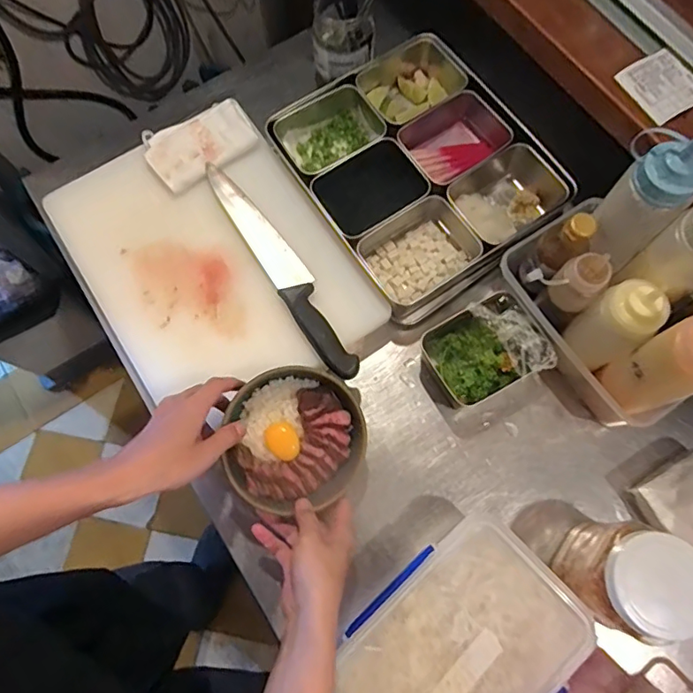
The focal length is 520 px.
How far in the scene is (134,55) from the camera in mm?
1263

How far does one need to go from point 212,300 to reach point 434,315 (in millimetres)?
289

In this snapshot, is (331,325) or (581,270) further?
(331,325)

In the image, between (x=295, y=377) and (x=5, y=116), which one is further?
(x=5, y=116)

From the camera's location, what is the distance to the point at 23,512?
411 millimetres

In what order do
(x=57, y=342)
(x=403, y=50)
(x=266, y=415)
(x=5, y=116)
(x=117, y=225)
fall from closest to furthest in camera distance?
(x=266, y=415)
(x=117, y=225)
(x=403, y=50)
(x=5, y=116)
(x=57, y=342)

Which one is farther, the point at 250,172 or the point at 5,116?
the point at 5,116

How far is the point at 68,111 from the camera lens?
126.0 cm

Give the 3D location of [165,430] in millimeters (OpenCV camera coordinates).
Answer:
(-172, 80, 492)

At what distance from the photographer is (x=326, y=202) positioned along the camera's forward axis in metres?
0.699

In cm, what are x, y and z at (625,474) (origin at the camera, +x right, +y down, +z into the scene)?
(33.9, 15.6, 63.6)

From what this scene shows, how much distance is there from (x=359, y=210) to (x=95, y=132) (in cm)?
99.1

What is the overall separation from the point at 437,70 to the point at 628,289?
501 mm

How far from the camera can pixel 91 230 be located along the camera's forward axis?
0.692m

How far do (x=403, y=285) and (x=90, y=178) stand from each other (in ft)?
1.504

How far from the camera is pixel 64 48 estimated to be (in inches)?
45.84

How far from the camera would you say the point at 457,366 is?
65.3cm

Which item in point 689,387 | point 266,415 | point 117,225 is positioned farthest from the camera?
point 117,225

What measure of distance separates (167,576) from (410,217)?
855mm

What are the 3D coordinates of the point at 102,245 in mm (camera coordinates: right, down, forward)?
(-322, -134, 685)

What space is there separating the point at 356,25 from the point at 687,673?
89.6 centimetres

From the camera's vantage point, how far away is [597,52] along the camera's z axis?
2.058 ft

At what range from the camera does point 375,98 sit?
0.789 meters
